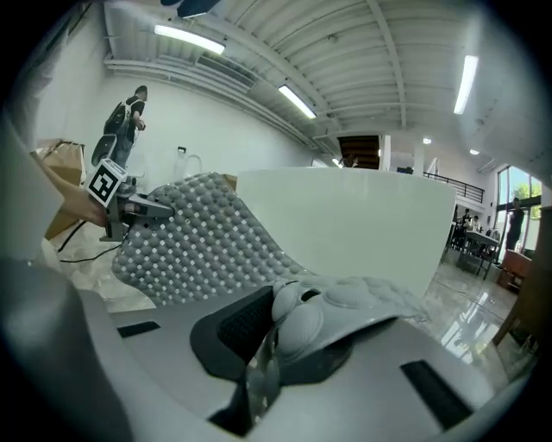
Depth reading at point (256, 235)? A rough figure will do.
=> About 0.3 m
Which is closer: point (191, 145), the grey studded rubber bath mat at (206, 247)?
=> The grey studded rubber bath mat at (206, 247)
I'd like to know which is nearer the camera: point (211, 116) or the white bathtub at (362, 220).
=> The white bathtub at (362, 220)
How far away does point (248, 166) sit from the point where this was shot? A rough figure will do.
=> About 3.3 m
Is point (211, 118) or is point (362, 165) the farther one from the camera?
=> Point (362, 165)
